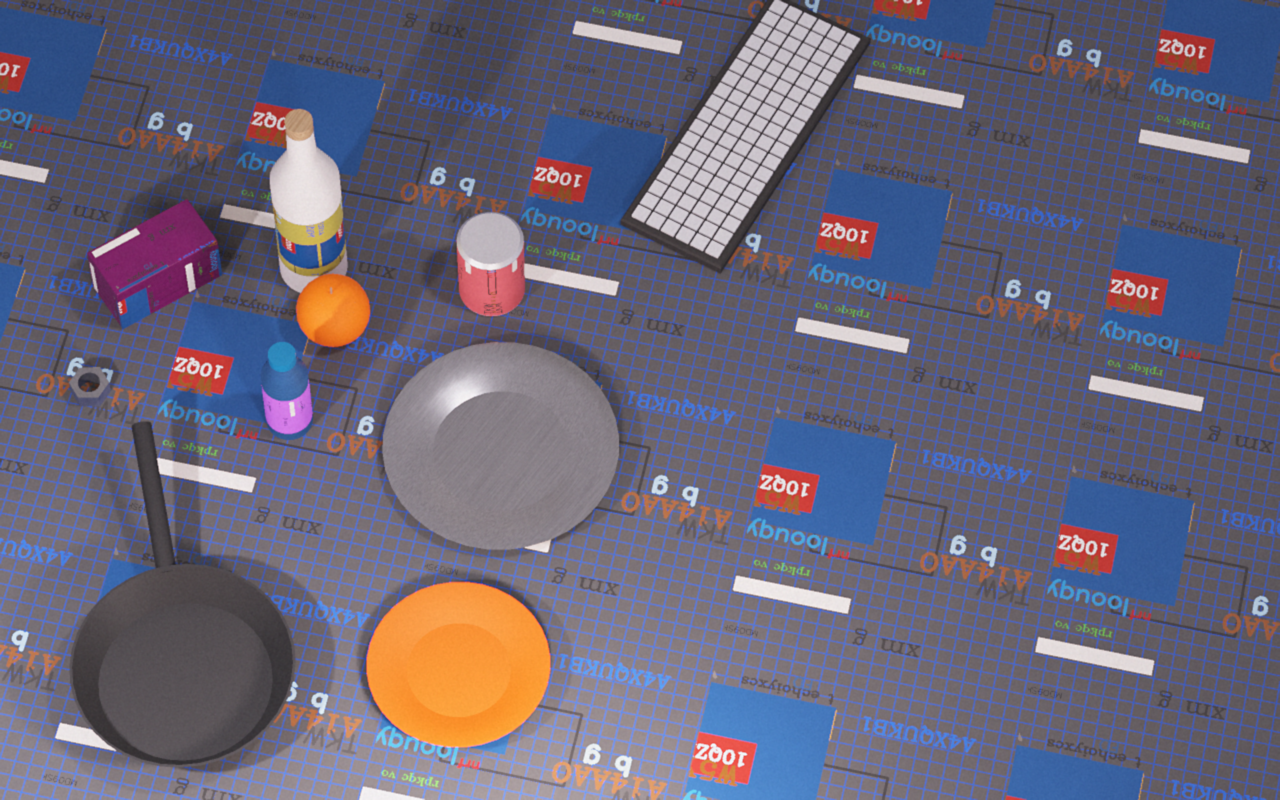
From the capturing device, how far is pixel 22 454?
16.481ft

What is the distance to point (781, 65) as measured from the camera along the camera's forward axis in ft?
17.261

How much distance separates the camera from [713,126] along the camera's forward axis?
5.223 m

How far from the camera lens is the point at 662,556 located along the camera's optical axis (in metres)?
4.969

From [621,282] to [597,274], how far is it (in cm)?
2.9

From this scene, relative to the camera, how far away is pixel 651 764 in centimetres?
484.8

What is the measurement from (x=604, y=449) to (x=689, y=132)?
16.62 inches

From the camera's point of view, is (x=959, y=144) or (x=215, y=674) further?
(x=959, y=144)

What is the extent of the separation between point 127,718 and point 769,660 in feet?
2.259

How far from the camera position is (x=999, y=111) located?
5253mm

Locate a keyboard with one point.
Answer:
(745, 133)

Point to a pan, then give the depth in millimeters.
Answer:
(180, 652), 4903 millimeters

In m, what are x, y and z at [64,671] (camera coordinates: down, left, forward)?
(0.291, 0.616, 4.895)

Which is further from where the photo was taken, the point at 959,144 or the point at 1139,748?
the point at 959,144

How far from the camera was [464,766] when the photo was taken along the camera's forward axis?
15.894 feet

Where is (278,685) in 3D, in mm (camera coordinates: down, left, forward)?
(304, 385, 4869)

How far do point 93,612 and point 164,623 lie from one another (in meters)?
0.083

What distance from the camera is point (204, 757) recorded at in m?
4.843
